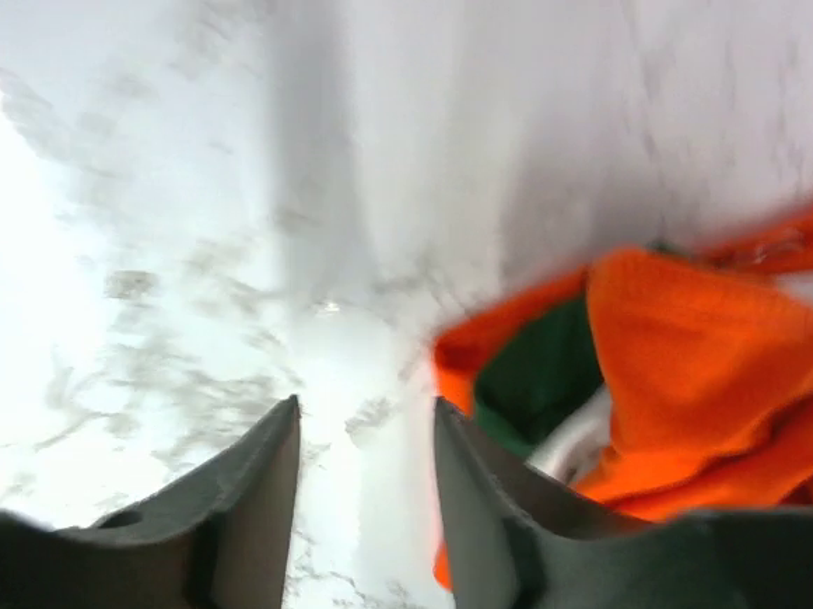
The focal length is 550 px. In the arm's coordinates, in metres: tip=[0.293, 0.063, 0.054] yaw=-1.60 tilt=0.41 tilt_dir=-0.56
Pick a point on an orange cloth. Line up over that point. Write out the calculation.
Orange cloth: at (789, 245)
Where the gripper would land: (337, 334)
Offset right in the picture ≈ 0.175 m
Offset up in the picture ≈ 0.020 m
Picture right, in the arm's axes = (cos(yaw), sin(yaw)) = (cos(-1.60), sin(-1.60)) = (-0.029, -1.000)
Picture up, in the arm's axes = (-sin(yaw), cos(yaw)) = (1.000, -0.029)
Move = offset right × picture right + offset up × picture up = 0.175 × (-0.029, -1.000) + 0.020 × (1.000, -0.029) = (0.015, -0.176) m
Goal = tip + move = (0.293, 0.063) + (0.015, -0.176) = (0.308, -0.113) m
Distance to move = √(0.015² + (-0.176)²) = 0.177 m
Lined up to begin with (within 0.02 m)? 0.177 ≥ 0.02, so no
